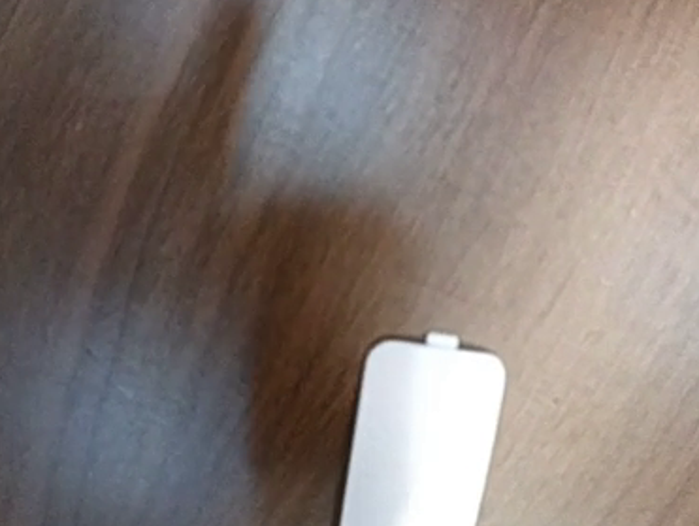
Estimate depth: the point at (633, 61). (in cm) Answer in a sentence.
The point at (633, 61) appears at a camera distance of 11.5 centimeters.
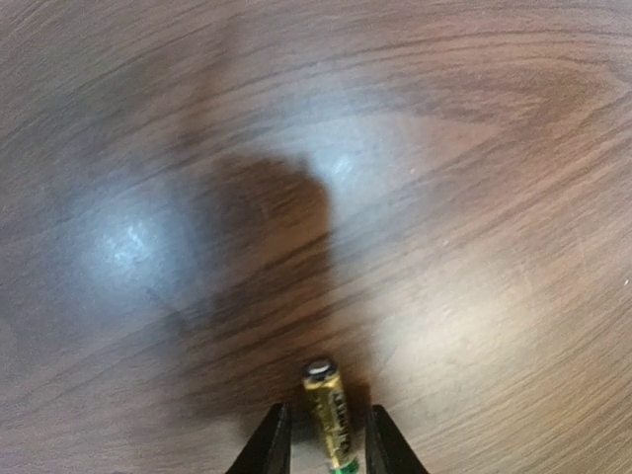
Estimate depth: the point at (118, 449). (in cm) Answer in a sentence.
The point at (118, 449) appears at a camera distance of 9.5 centimeters.
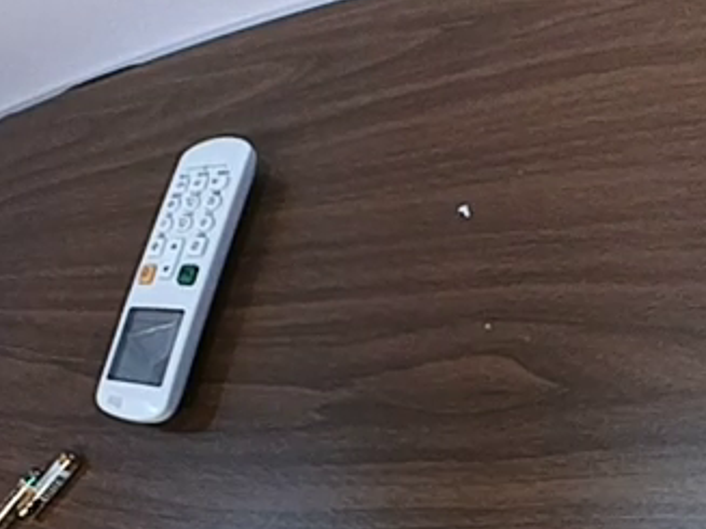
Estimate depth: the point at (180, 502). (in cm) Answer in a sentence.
The point at (180, 502) appears at a camera distance of 29.3 centimeters.
